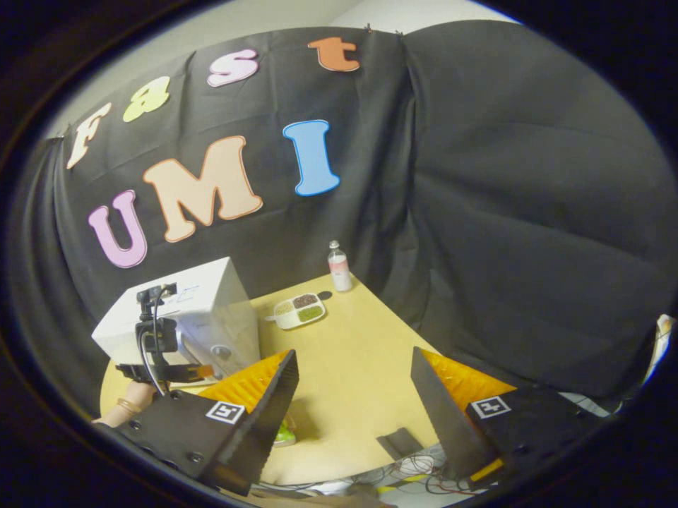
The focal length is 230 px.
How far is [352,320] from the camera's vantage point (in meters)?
0.641

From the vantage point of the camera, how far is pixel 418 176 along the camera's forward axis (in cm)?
89.9

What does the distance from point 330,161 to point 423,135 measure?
42.7 centimetres

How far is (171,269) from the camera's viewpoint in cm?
68.0

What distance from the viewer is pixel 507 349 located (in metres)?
0.691

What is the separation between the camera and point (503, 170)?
543 millimetres

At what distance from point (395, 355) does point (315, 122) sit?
866mm

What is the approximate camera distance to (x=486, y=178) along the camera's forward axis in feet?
2.023

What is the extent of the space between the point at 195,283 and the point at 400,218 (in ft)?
2.838

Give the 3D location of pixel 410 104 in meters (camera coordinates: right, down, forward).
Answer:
(0.302, -0.757, 0.753)

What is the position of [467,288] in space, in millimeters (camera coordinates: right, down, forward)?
(550, 165, 846)

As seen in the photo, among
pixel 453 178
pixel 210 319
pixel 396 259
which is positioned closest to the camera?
pixel 210 319

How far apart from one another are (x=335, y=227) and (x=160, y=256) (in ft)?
2.290

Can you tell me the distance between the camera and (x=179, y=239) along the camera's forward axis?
2.156 ft

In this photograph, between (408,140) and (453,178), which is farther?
(408,140)

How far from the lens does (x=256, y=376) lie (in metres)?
0.102

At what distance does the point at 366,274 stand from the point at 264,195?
586 millimetres

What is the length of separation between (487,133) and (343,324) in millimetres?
857

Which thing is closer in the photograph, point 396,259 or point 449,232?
point 449,232

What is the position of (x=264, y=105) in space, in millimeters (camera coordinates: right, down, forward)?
(-267, -584, 592)

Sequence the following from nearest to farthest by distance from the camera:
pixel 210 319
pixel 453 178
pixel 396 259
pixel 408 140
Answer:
1. pixel 210 319
2. pixel 453 178
3. pixel 408 140
4. pixel 396 259

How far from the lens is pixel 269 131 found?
642 mm
